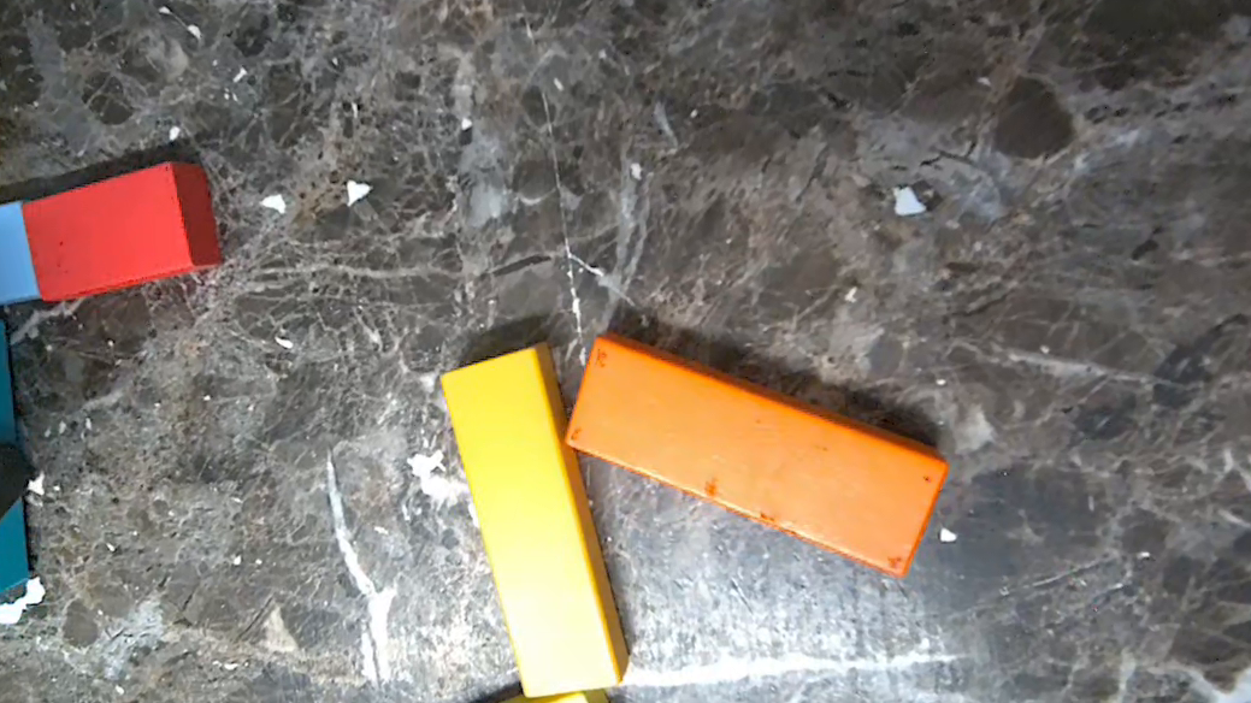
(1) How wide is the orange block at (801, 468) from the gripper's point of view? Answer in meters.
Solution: 0.03 meters.
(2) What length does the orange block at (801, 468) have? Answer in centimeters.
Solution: 9 centimeters.
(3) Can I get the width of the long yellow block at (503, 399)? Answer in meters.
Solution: 0.03 meters.
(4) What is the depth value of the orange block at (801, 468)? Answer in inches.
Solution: 8 inches.
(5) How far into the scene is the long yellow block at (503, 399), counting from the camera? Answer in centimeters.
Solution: 22 centimeters.
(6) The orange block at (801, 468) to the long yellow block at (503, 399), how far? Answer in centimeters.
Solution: 8 centimeters.
